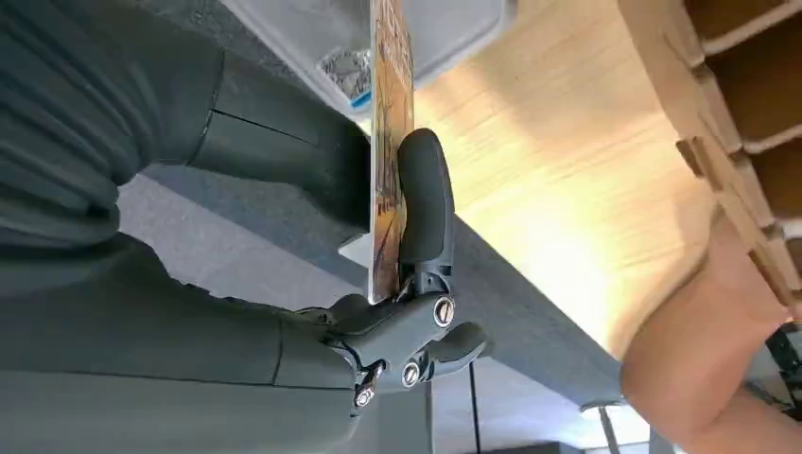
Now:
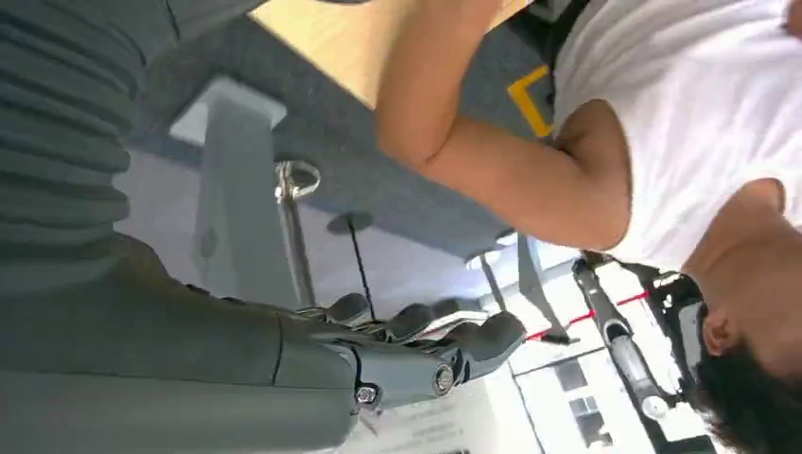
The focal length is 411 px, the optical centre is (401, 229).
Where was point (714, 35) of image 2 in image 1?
out of view
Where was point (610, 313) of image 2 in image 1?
out of view
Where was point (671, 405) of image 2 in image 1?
out of view
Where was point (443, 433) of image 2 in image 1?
out of view
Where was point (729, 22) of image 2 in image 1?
out of view
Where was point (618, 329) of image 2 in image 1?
out of view
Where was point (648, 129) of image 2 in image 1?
out of view
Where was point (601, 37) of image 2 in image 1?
out of view
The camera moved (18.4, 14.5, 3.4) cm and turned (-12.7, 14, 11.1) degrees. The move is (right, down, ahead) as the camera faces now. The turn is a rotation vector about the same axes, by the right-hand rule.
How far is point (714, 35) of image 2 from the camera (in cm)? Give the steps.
Same point in image 1: out of view, so can't triangulate
Depth by eye ≈ 48.4 cm
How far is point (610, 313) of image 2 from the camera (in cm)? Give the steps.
Same point in image 1: out of view, so can't triangulate
Depth by eye ≈ 155.0 cm
